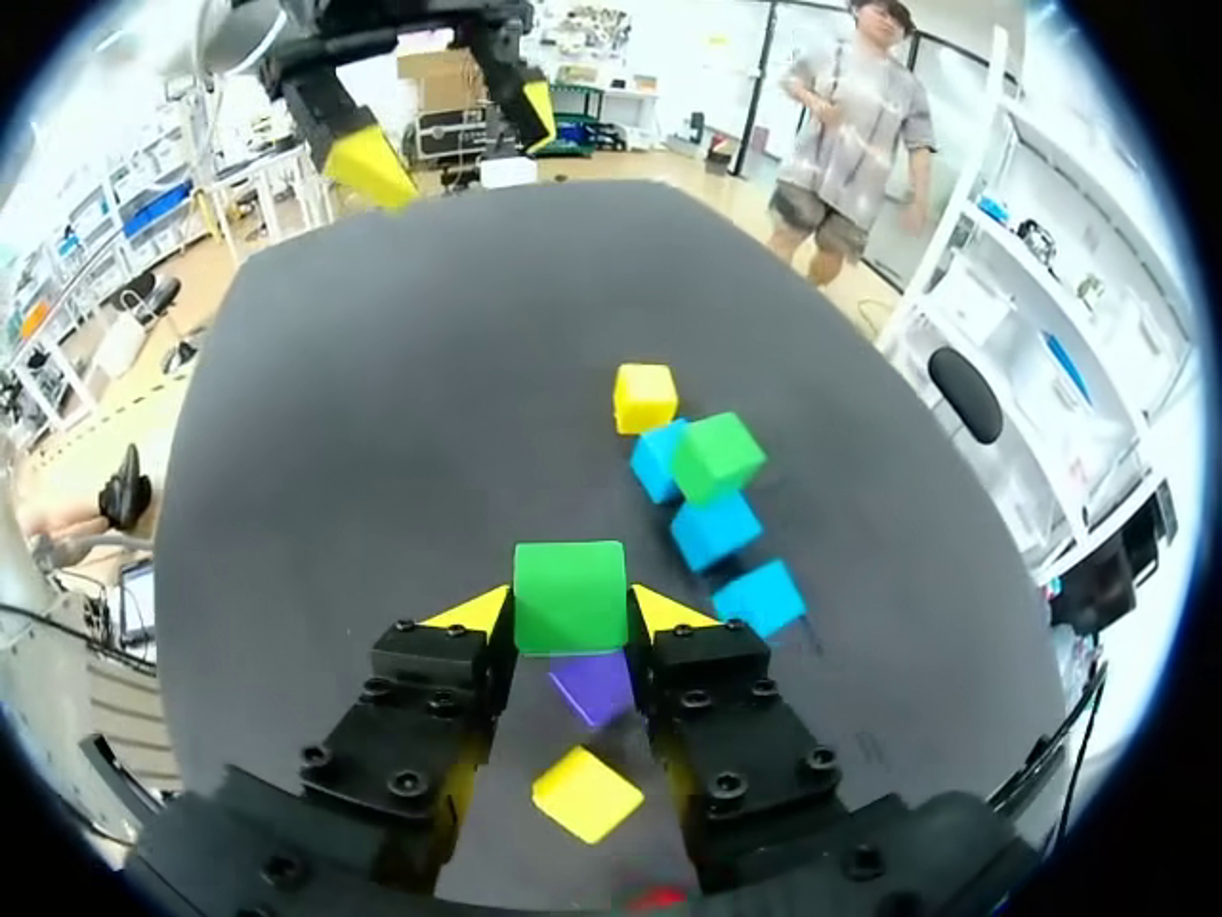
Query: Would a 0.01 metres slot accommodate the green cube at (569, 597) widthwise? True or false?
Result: False.
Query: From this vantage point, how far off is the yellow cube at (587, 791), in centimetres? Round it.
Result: 11 centimetres.
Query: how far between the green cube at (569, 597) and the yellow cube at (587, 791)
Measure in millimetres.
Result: 88 millimetres.
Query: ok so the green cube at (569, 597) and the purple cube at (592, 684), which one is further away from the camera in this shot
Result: The purple cube.
